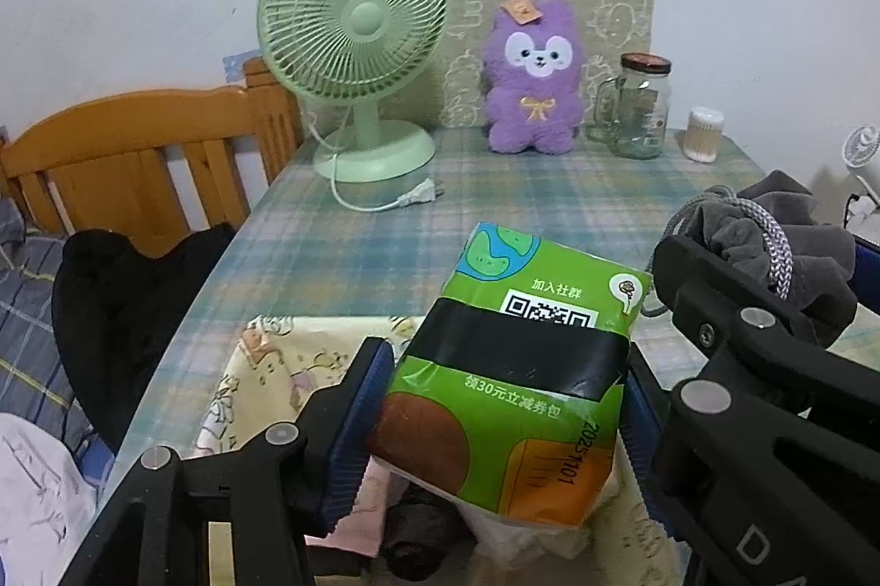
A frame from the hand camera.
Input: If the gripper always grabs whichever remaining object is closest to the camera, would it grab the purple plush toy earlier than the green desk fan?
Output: no
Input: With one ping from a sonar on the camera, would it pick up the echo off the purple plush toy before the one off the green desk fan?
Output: no
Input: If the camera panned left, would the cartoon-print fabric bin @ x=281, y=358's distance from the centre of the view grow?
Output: no
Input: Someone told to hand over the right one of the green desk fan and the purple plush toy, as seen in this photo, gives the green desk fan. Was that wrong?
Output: yes
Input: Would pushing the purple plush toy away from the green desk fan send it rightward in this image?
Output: yes
